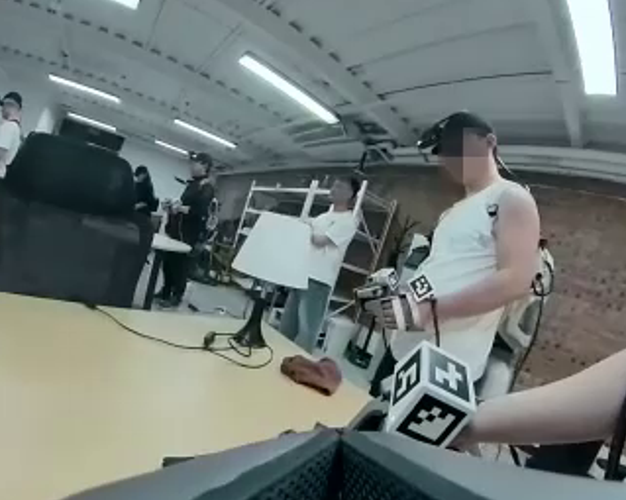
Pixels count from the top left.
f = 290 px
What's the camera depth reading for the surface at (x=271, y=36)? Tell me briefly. 2.32m.
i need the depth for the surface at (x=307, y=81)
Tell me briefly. 3.02m or so.
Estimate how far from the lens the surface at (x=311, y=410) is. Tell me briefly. Estimated at 0.53m.
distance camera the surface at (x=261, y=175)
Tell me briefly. The depth is 5.36m.
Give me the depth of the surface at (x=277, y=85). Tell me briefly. Estimated at 2.79m.
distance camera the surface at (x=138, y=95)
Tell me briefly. 4.65m.
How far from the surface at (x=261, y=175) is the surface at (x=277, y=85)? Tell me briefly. About 2.65m, straight-line.
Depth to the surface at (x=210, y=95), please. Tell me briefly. 3.91m, roughly.
